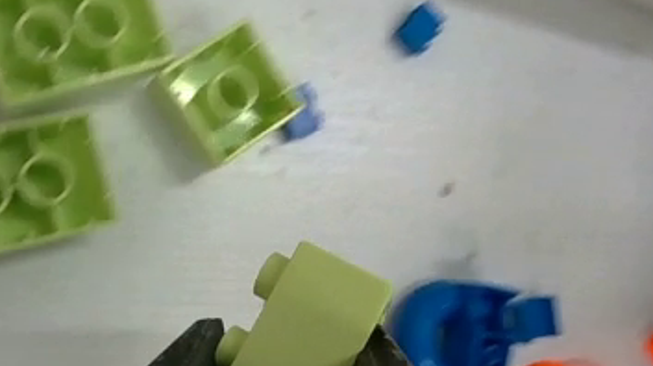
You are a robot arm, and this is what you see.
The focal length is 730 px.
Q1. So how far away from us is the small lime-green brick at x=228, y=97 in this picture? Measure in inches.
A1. 8

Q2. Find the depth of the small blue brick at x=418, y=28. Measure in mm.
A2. 252

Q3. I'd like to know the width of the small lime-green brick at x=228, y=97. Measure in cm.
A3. 3

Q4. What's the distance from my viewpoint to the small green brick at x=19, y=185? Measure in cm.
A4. 19

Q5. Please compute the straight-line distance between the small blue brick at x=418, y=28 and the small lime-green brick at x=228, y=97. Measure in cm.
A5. 8

